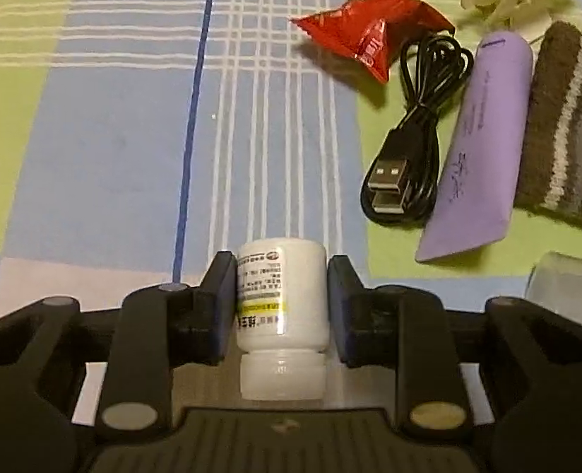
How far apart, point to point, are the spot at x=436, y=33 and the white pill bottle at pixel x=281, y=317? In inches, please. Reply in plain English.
roughly 6.6 inches
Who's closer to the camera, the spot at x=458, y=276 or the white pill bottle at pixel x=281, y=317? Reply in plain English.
The white pill bottle at pixel x=281, y=317 is the nearer one.
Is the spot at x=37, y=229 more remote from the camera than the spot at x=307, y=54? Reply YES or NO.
NO
